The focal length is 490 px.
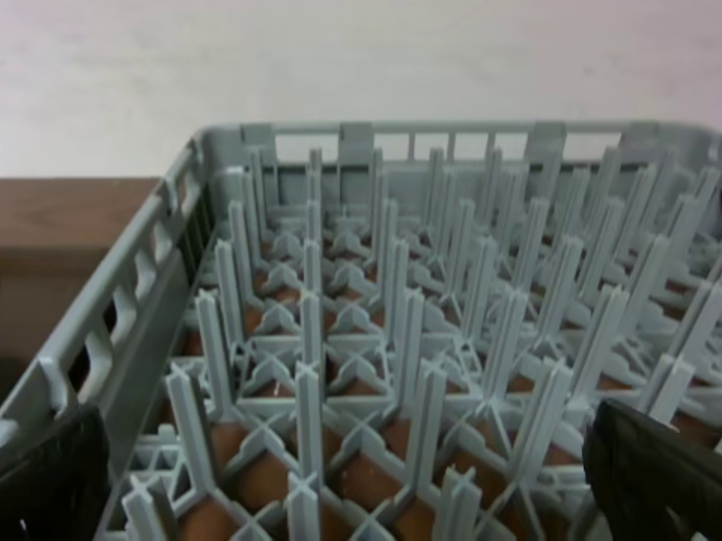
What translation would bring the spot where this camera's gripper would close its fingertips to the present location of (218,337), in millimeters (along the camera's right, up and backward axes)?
(-69, 0, -153)

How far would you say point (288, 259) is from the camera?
1.383 ft

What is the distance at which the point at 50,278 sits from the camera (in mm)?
405

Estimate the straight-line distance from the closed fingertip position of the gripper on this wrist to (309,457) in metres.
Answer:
0.138

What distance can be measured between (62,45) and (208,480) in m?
0.506

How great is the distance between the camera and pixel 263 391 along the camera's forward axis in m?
0.295

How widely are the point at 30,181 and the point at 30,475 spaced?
24.96 inches

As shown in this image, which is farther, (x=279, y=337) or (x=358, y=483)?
(x=279, y=337)

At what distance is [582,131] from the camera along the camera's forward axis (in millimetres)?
483

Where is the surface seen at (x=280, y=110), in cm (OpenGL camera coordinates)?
(-9.2, 18.2, -55.0)

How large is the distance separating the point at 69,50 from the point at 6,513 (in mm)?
581

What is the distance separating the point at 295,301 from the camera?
0.349 m

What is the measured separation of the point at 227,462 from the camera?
0.258 m

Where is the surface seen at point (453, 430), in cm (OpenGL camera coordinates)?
(4.8, -8.4, -25.7)

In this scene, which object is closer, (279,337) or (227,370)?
(227,370)

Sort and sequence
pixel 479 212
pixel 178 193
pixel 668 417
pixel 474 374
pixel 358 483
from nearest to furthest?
pixel 668 417, pixel 358 483, pixel 474 374, pixel 178 193, pixel 479 212

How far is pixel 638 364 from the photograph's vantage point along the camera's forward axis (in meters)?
0.307

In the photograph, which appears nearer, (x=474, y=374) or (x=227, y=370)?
(x=227, y=370)

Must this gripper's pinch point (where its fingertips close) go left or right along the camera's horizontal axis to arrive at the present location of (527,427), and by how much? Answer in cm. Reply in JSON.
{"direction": "right", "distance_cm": 8.0}

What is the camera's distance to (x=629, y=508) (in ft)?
0.282

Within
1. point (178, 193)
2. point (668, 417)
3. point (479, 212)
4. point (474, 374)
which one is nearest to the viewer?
point (668, 417)

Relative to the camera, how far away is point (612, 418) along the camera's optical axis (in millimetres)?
90

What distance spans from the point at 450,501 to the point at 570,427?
0.130 m

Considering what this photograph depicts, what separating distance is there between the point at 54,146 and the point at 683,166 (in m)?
0.685

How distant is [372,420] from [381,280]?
132 millimetres

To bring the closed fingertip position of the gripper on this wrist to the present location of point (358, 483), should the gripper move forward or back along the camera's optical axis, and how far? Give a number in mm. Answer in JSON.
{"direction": "forward", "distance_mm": 155}

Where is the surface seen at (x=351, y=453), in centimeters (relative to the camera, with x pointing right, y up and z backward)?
(-0.5, -9.6, -25.7)
